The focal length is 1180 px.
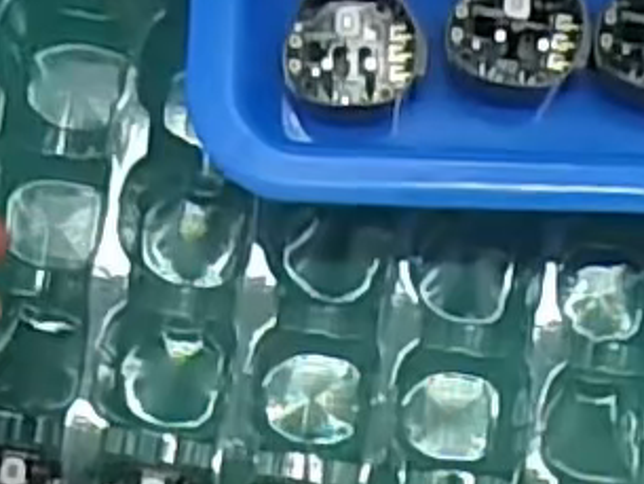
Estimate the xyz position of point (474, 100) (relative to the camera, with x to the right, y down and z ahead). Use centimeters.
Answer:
(3.2, -3.0, 25.6)

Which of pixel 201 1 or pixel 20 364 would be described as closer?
pixel 201 1

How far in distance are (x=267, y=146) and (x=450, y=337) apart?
0.06 meters

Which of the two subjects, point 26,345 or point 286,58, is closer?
point 286,58

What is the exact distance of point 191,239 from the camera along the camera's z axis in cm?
27.9

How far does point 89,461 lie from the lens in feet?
0.79

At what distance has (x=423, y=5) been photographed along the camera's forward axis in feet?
0.83

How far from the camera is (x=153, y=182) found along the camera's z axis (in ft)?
0.88

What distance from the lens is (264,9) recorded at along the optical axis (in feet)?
0.79

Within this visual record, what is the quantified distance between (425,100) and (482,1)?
0.02 m

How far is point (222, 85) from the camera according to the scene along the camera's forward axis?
0.761 ft

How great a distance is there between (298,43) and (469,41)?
0.04 meters

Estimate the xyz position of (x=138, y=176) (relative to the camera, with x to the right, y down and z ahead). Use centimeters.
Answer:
(-4.1, -1.4, 26.8)

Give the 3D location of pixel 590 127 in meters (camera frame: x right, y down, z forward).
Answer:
(0.058, -0.024, 0.257)

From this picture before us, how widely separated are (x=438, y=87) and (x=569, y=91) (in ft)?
0.09

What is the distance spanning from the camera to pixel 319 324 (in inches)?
9.96

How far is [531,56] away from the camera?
0.24 meters

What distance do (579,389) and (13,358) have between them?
0.417 ft

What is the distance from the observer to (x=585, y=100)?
0.26 meters
